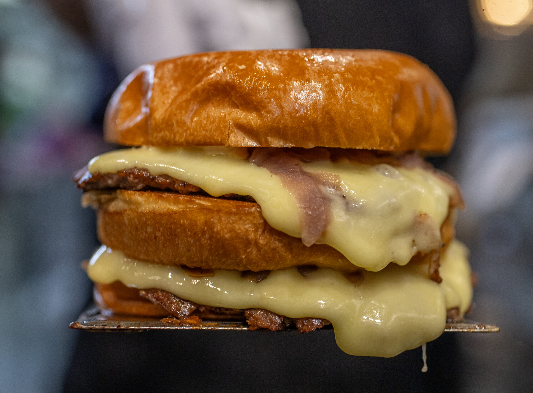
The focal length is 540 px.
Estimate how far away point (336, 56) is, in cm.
16.9
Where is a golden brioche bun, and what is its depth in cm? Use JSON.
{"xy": [203, 232], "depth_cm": 16.5}
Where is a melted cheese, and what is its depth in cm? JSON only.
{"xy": [319, 295], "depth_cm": 16.5}
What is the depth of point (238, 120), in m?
0.164
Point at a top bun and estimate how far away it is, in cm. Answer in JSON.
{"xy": [285, 102], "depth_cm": 16.1}
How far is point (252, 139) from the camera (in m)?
0.164
